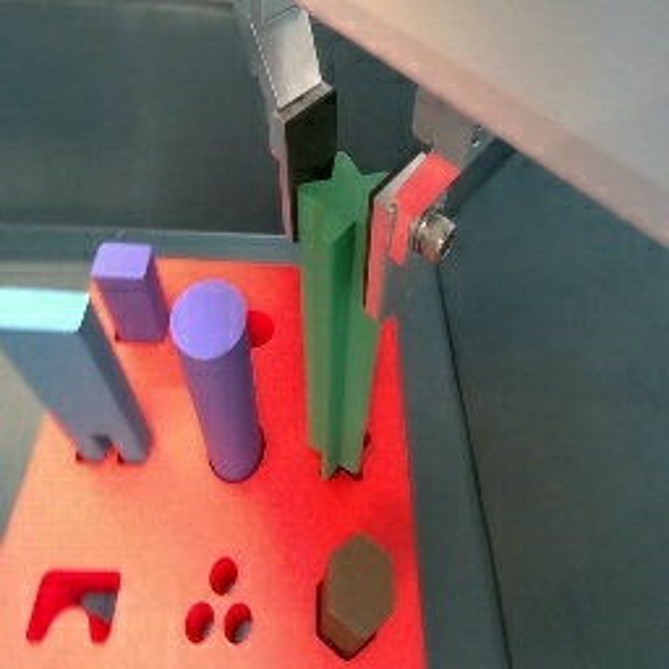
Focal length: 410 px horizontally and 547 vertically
- Someone sees this photo directly on a screen. Which half, left or right, should they look at to find the purple cylinder at 207,325? Answer in JSON.
- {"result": "left"}
- Suppose the image is cut in two down the middle and only the right piece is saved. Is the purple cylinder at 207,325 in the saved piece? Answer in JSON.
- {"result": "no"}
- If the items were numbered upward starting from the bottom of the picture, which of the dark hexagonal peg or the purple cylinder at 207,325 gets the smaller number? Answer in JSON.
- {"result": "the dark hexagonal peg"}
